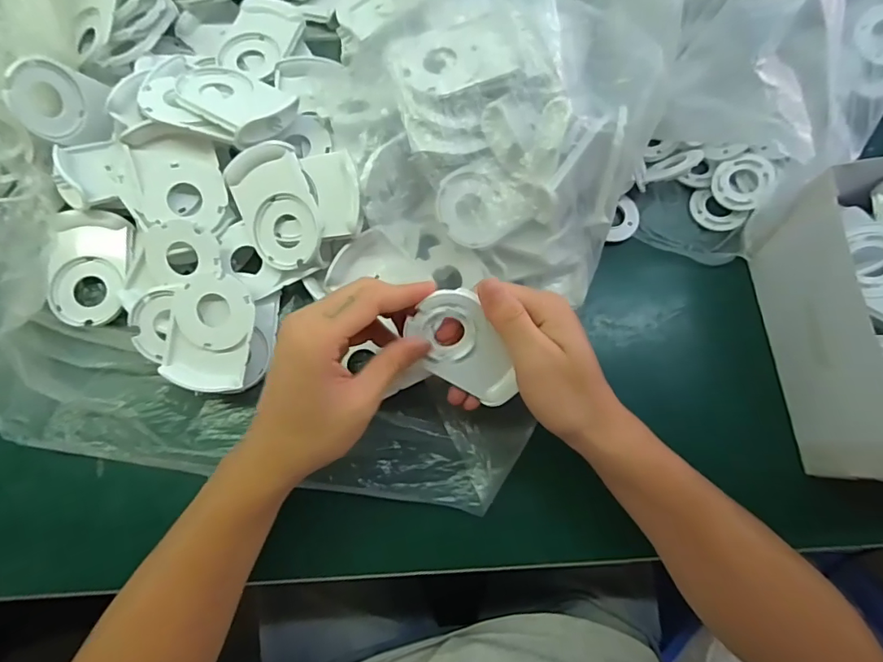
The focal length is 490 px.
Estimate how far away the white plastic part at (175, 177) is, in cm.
34.3
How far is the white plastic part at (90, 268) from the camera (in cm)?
36.1
